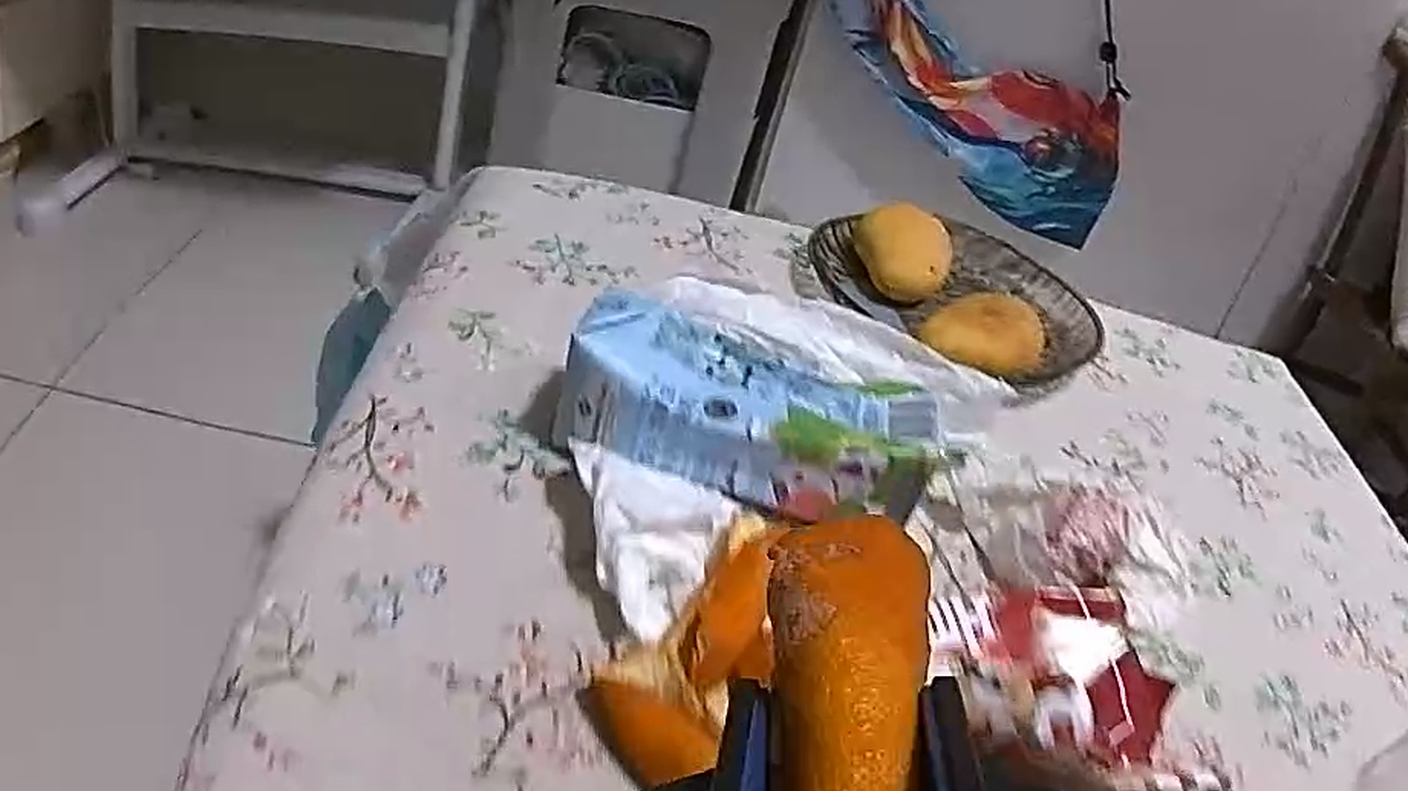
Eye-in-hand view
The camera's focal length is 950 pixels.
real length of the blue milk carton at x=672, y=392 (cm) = 11.8
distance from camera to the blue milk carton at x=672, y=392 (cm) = 28.6
